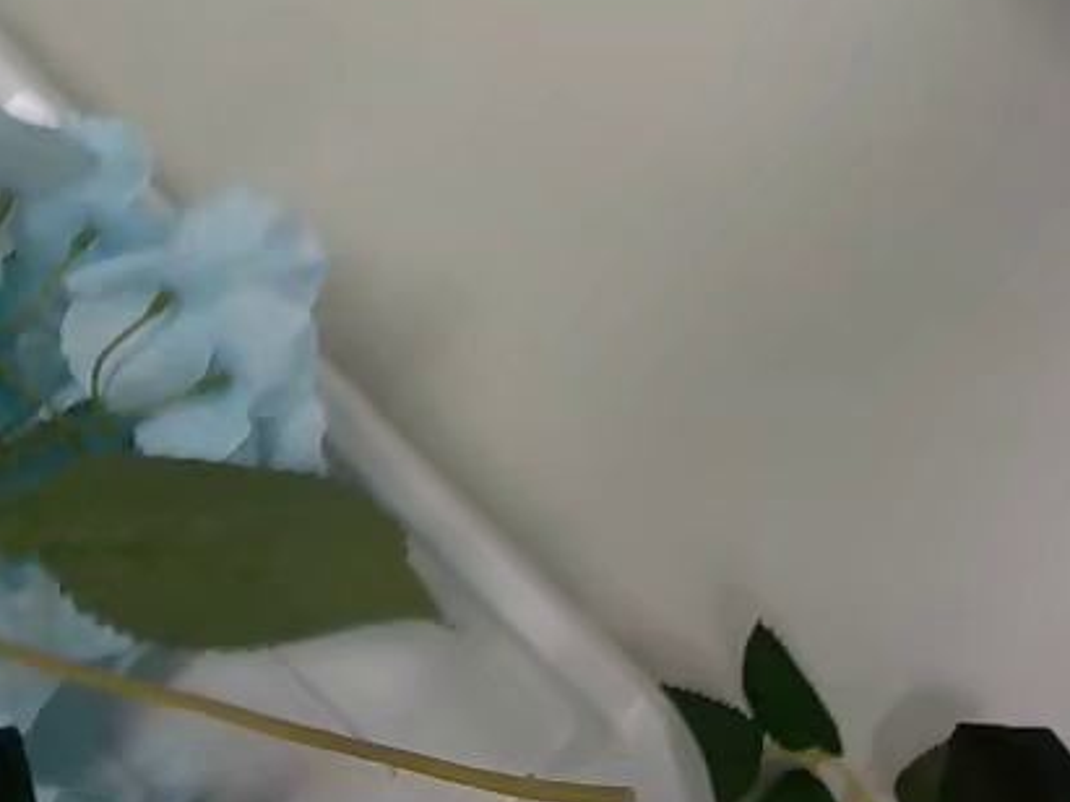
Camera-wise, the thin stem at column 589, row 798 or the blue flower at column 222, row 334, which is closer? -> the blue flower
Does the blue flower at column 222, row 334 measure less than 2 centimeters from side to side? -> no
